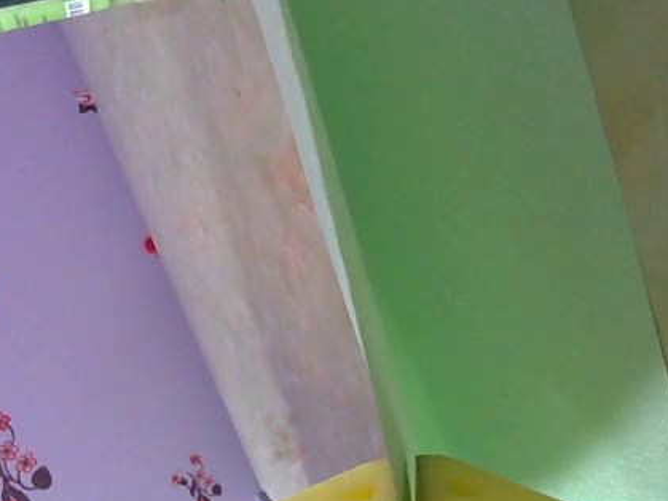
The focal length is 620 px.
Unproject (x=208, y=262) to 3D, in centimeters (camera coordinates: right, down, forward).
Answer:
(-7.6, 0.7, 39.1)

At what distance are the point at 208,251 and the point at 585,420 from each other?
0.301 meters

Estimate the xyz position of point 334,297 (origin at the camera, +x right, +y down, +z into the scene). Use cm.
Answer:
(0.0, 1.5, 19.6)

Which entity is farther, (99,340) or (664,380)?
(99,340)

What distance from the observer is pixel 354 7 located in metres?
0.111

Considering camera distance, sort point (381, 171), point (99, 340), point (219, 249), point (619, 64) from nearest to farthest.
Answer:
1. point (619, 64)
2. point (381, 171)
3. point (219, 249)
4. point (99, 340)

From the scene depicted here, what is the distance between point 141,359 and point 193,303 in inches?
7.74

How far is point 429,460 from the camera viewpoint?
8.7 cm

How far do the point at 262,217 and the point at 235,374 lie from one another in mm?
277

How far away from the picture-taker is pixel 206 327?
0.541 metres

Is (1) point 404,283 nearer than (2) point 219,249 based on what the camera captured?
Yes

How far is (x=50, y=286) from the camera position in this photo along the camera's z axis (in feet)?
2.268

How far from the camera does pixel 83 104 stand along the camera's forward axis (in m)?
0.714

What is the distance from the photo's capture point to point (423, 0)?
0.092m

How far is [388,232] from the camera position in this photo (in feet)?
0.419

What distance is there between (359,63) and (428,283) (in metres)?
0.044

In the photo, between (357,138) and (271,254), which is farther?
(271,254)

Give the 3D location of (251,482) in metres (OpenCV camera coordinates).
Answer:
(-0.096, 0.273, 0.745)

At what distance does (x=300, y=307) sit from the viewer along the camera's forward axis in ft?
0.775

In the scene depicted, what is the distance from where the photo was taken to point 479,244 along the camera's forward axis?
102 mm

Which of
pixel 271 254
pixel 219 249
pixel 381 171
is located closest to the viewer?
pixel 381 171

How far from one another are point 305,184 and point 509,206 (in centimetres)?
9.4

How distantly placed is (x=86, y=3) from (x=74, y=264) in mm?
425
